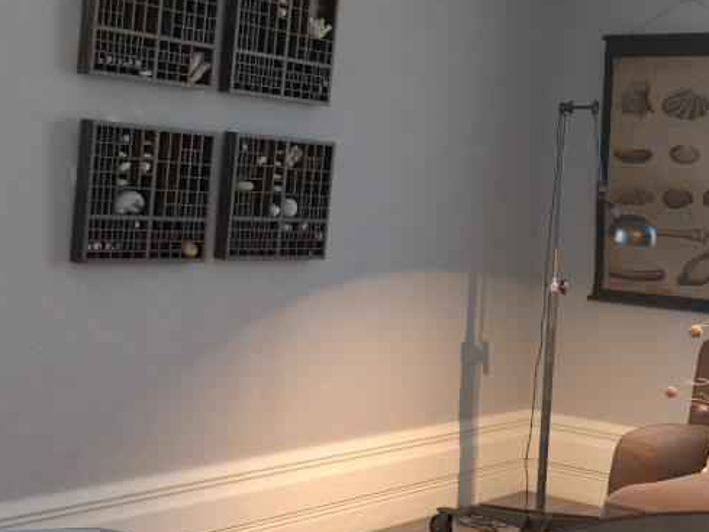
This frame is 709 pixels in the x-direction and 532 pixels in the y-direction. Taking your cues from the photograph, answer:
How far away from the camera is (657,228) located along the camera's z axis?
5.23 m

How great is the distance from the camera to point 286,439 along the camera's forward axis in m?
4.57

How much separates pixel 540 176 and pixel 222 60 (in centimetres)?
194

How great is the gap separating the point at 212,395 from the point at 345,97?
3.84 feet

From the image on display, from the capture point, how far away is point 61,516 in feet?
12.7

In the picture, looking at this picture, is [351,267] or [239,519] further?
[351,267]

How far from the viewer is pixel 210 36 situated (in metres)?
4.10

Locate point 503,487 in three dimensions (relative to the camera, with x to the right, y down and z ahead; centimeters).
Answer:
(65, 96, 555)

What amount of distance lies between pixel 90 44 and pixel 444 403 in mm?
2214

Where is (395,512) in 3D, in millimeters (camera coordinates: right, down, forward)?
(160, 952, 5002)

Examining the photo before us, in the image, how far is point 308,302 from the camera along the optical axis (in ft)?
15.1

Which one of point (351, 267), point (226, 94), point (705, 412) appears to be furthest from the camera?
point (351, 267)

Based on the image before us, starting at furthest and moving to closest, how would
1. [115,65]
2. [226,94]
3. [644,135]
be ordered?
1. [644,135]
2. [226,94]
3. [115,65]

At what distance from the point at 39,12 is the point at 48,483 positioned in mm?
1343

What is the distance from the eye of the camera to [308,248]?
4.49m

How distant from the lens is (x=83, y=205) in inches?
149

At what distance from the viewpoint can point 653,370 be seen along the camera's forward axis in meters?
5.29

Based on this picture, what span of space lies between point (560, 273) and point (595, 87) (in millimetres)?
824

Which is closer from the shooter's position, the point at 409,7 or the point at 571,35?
the point at 409,7

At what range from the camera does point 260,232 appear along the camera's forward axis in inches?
171

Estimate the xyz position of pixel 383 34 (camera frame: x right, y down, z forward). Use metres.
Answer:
(0.11, -0.86, 4.78)

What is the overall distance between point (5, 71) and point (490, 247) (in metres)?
2.38

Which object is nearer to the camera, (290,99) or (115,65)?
(115,65)
